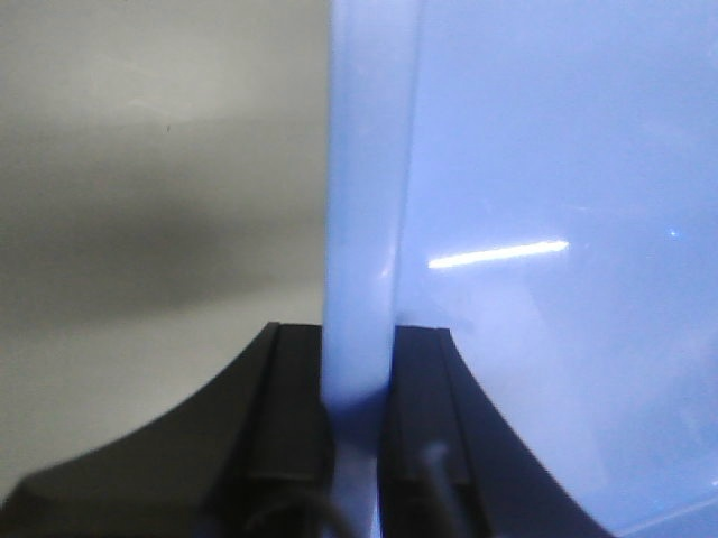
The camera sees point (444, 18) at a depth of 17.0 cm.
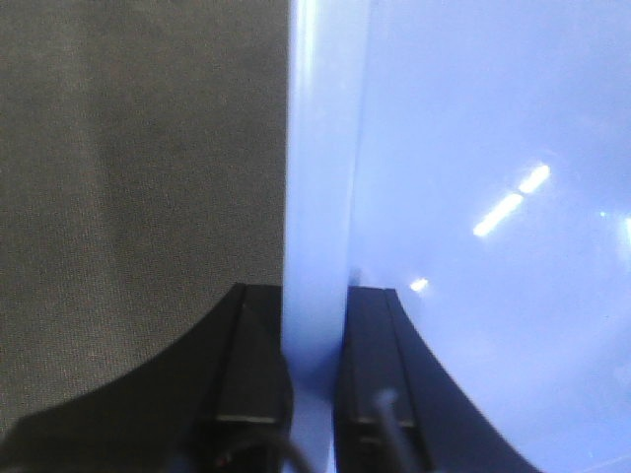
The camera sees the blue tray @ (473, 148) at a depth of 15.7 cm.
